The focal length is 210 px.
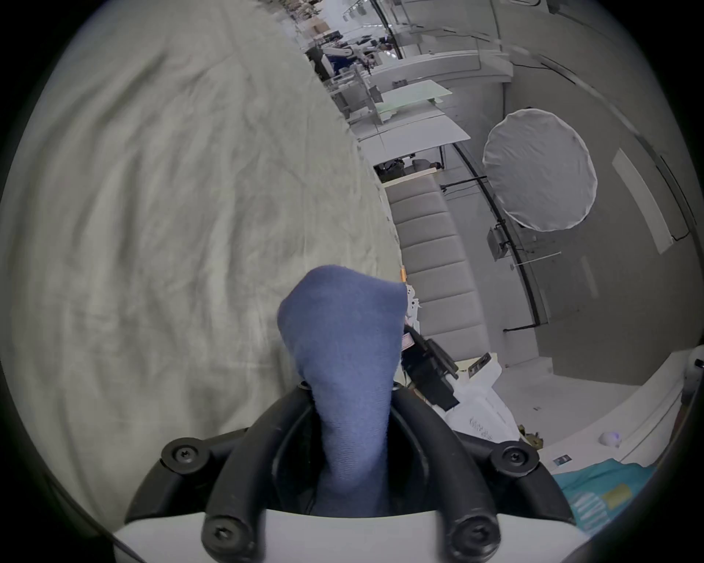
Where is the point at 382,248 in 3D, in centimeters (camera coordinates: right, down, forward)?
(10.4, -11.7, 70.0)

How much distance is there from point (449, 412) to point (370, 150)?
3410 mm

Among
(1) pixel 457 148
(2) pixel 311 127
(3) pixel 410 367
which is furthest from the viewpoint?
(1) pixel 457 148

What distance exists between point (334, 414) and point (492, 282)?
297.41 inches

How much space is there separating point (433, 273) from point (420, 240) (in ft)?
0.656

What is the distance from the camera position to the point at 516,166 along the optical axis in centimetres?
95.4

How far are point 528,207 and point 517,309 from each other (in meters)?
6.078

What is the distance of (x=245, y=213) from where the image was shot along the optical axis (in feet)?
0.528

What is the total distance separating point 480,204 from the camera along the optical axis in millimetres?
6816

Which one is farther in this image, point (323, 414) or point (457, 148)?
point (457, 148)

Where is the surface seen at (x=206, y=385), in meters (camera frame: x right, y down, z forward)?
(-0.090, 0.063, 0.098)

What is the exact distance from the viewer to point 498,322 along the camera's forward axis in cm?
556.2

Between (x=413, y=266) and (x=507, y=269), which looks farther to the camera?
(x=507, y=269)

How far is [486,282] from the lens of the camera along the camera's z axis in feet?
20.016

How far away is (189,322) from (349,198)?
17.83 inches

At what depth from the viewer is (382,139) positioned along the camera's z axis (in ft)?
9.191

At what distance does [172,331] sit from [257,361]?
71 mm

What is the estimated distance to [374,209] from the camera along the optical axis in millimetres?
753

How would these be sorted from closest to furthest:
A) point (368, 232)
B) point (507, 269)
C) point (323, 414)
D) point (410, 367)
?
point (323, 414) → point (410, 367) → point (368, 232) → point (507, 269)

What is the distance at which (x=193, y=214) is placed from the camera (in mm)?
111

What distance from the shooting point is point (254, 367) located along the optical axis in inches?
5.48

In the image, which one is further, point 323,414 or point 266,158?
point 266,158

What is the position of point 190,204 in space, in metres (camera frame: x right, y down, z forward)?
(-0.111, -0.054, 0.109)
